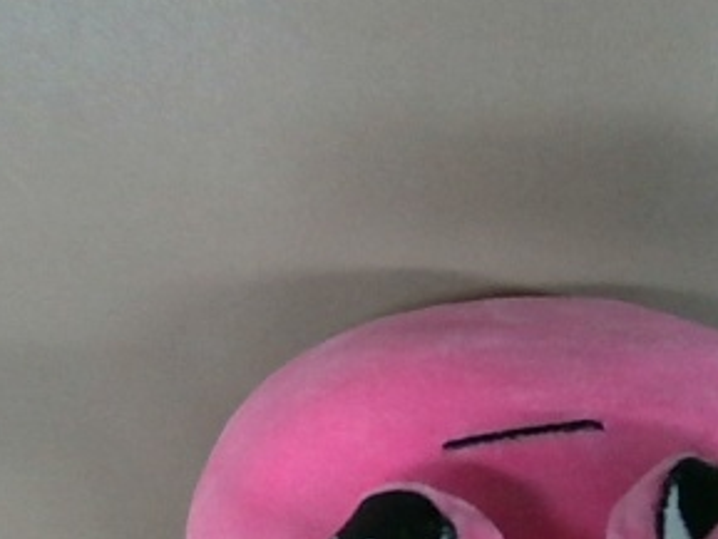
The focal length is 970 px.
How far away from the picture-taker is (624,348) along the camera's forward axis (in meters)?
0.206

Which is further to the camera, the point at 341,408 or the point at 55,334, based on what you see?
the point at 55,334

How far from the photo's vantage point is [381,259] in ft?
1.033

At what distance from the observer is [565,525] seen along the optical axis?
0.186m

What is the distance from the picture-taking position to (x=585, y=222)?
1.021 ft

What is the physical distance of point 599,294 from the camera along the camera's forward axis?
0.315m

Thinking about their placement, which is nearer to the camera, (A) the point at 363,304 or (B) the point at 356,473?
(B) the point at 356,473

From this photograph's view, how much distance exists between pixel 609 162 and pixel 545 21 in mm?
47

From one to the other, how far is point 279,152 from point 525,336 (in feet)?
0.406

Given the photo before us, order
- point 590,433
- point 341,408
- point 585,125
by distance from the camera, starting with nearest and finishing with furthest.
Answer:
point 590,433, point 341,408, point 585,125

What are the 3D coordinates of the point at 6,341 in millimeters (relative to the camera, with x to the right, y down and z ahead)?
(-119, 25, 322)

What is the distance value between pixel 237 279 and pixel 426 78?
8.7 centimetres

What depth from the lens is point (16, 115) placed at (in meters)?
0.308

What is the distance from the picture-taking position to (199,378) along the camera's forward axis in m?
0.323

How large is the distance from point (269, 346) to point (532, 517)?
5.88 inches

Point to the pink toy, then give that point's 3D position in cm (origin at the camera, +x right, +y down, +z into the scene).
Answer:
(545, 505), at (3.7, 4.7, 18.8)

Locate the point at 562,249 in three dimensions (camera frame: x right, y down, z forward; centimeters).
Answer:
(6.5, -0.6, 31.3)

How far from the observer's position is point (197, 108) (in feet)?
1.006
